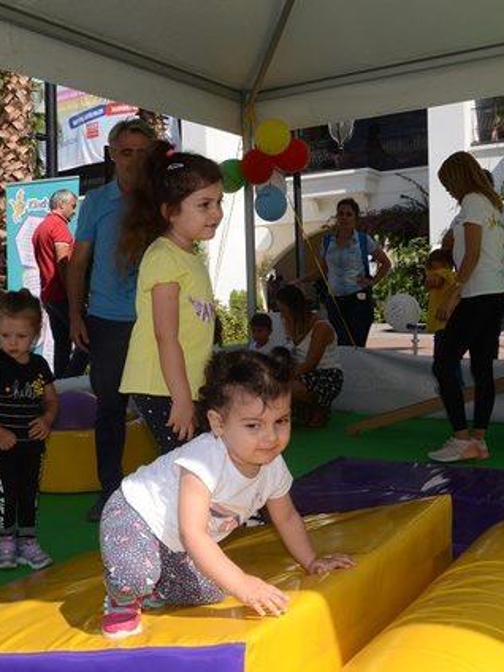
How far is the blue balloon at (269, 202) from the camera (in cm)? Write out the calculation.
Edge pixels: (271, 183), (271, 222)
Actual span ≈ 28.9 cm
Apparent span = 222 − 183 = 39 px
Focal length ≈ 870 px
Distance from the camera = focal length × actual span ÷ apparent span = 870 × 28.9 ÷ 39 = 644.7 cm
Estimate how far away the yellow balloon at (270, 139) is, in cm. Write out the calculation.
Edge pixels: (254, 137), (291, 137)
Actual span ≈ 23.9 cm
Apparent span = 291 − 254 = 37 px
Distance from the camera = focal length × actual span ÷ apparent span = 870 × 23.9 ÷ 37 = 562.0 cm
